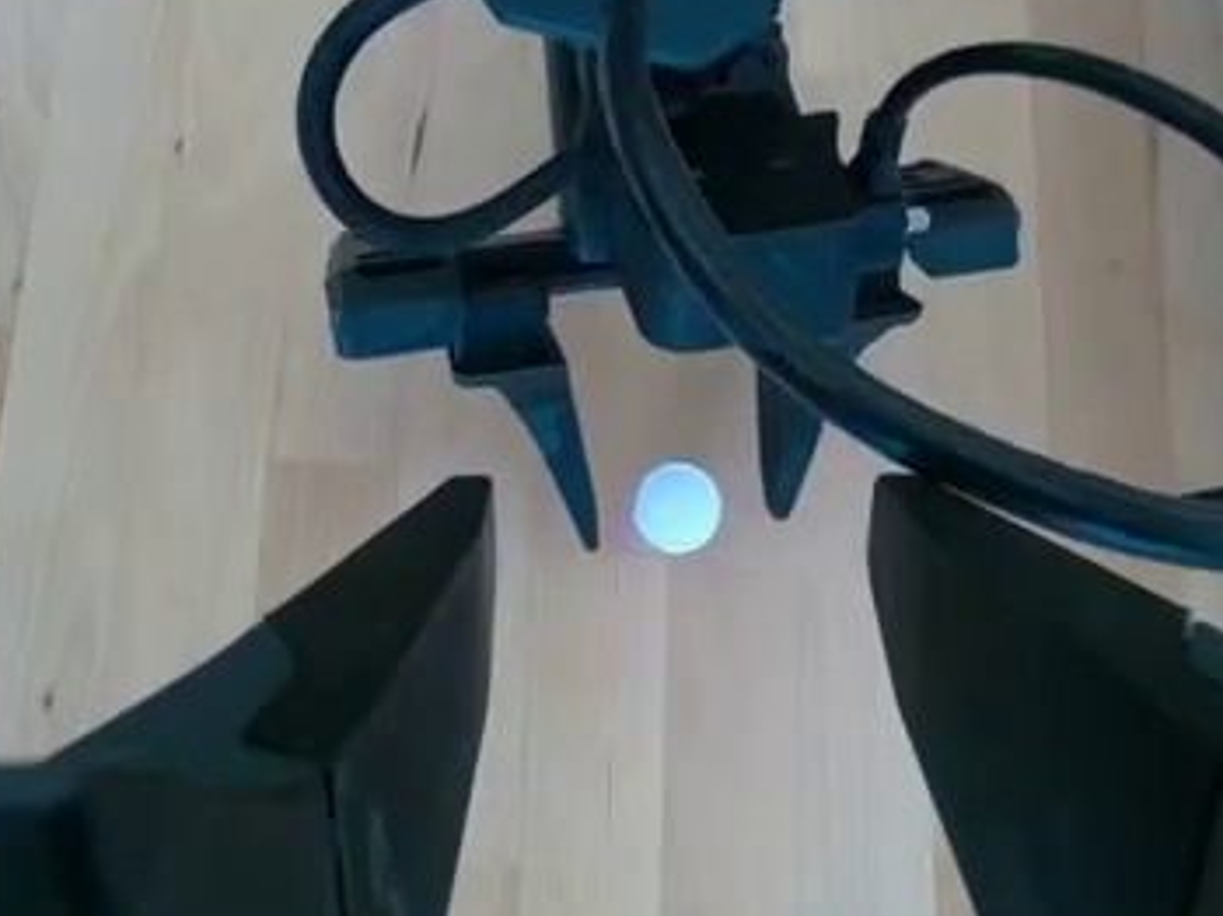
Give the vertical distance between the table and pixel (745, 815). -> 0.0 cm
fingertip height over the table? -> 29.3 cm
